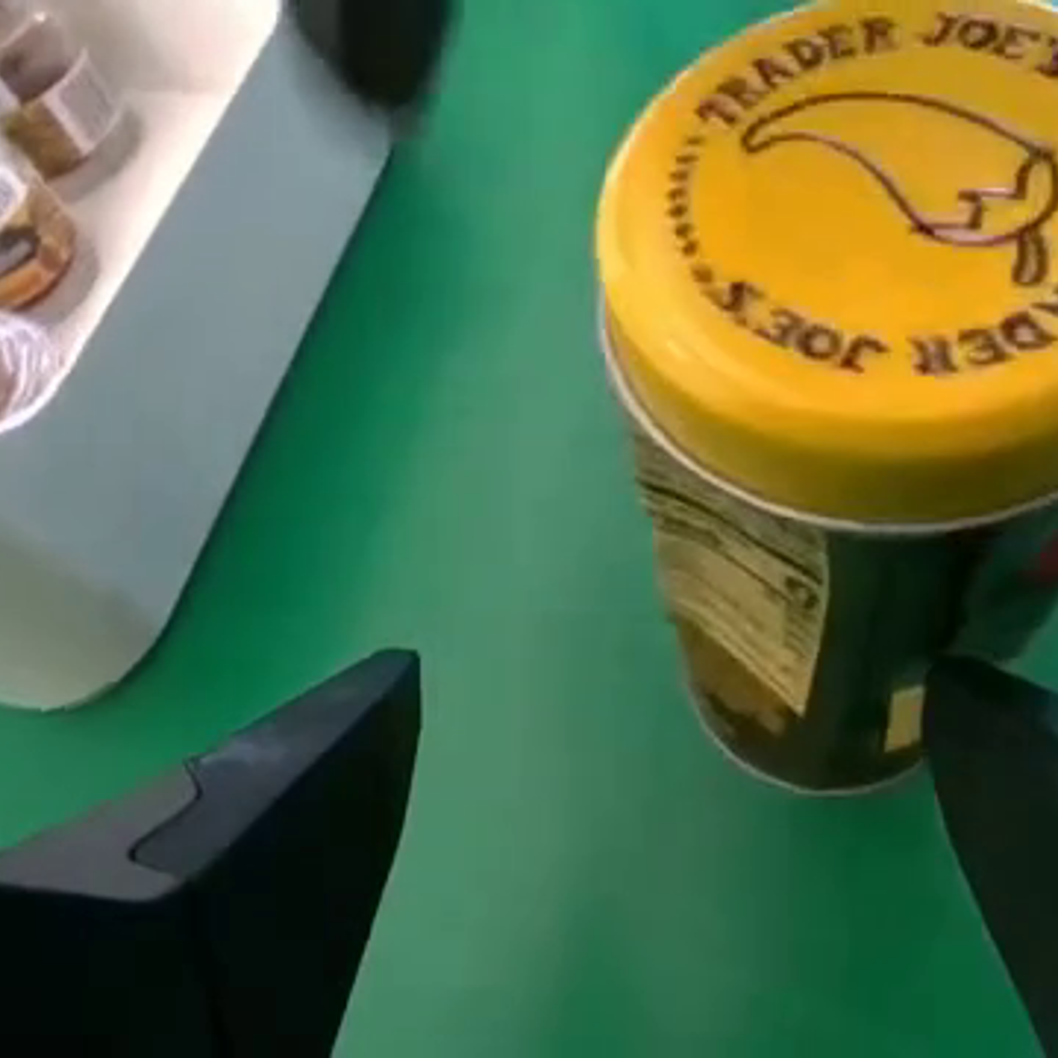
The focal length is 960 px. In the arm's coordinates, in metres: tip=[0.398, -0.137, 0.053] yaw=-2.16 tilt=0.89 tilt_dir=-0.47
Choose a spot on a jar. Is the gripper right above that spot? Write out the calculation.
Jar: pixel (903, 386)
Spot straight below the gripper: (681, 828)
Gap right in the picture ≈ 0.020 m
Gap up in the picture ≈ 0.003 m
Picture right, in the arm's axes = (cos(yaw), sin(yaw)) = (cos(-2.16), sin(-2.16)) = (-0.556, -0.831)
Picture up, in the arm's axes = (-sin(yaw), cos(yaw)) = (0.831, -0.556)
Move = gap right × picture right + gap up × picture up = 0.020 × (-0.556, -0.831) + 0.003 × (0.831, -0.556) = (-0.009, -0.018) m
Target = tip + move = (0.398, -0.137) + (-0.009, -0.018) = (0.389, -0.155) m
Length of the move = √((-0.009)² + (-0.018)²) = 0.02012 m
Lined up (within 0.02 m)? 0.02012 ≥ 0.02, so no
